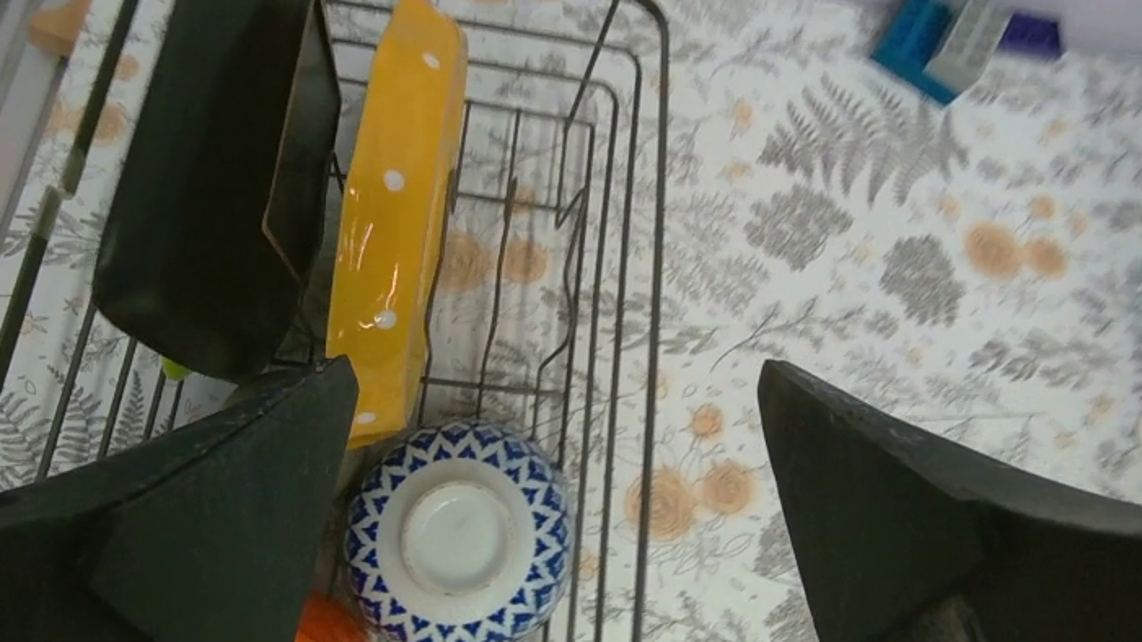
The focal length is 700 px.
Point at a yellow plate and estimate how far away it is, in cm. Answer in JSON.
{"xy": [416, 95], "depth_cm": 22.8}
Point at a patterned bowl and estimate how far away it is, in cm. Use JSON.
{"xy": [458, 538], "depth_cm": 29.9}
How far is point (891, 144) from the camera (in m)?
0.483
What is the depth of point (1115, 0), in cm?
49.9
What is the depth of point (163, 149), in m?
0.193
